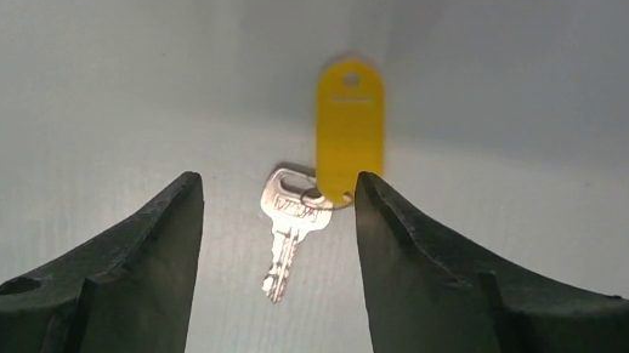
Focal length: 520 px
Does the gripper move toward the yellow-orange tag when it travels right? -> Yes
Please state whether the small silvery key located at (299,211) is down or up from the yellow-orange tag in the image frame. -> Down
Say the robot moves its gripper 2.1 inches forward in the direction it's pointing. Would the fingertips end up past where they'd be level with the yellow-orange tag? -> Yes
